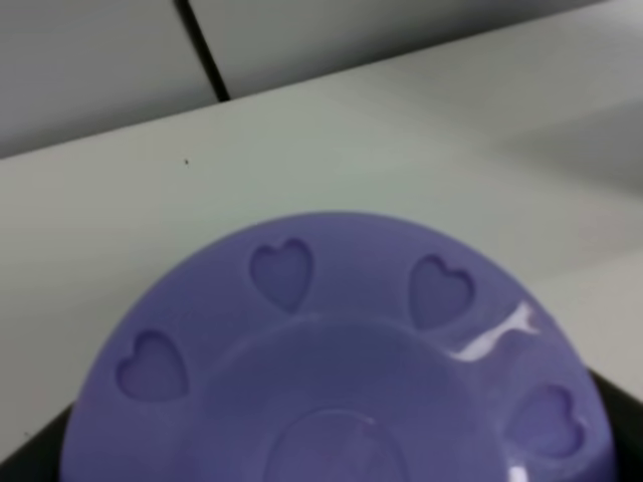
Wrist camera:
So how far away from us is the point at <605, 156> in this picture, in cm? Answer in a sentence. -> I'd estimate 16.3 centimetres.
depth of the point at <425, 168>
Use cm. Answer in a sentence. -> I'd estimate 16.6 centimetres.
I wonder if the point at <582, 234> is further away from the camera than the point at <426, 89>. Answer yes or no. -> No
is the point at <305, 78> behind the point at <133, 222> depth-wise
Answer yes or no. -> Yes
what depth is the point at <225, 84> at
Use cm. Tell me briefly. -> Estimated at 18.6 centimetres.
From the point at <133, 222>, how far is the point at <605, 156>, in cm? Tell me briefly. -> Roughly 12.8 centimetres in a straight line.
